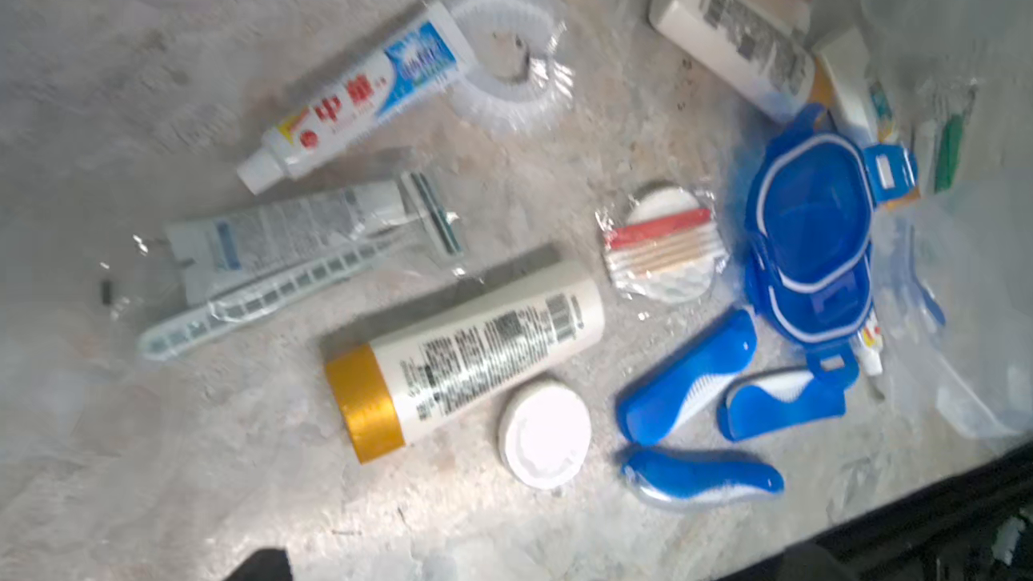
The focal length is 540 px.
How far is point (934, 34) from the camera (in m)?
0.392
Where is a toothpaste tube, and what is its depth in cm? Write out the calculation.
Position in the image: (424, 58)
Endpoints: (252, 192), (459, 28)
Apparent size = sqrt((459 - 252)^2 + (192 - 28)^2) = 264 px
Actual size ≈ 10.7 cm
Depth = focal length * actual size / apparent size = 540 * 10.7 / 264 = 21.9 cm
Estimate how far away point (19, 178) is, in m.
0.181
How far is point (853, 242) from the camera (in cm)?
30.4
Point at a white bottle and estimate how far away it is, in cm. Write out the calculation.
Position in the image: (418, 375)
Endpoints: (342, 413), (600, 299)
Apparent size = sqrt((600 - 342)^2 + (413 - 299)^2) = 282 px
Actual size ≈ 12.1 cm
Depth = focal length * actual size / apparent size = 540 * 12.1 / 282 = 23.2 cm
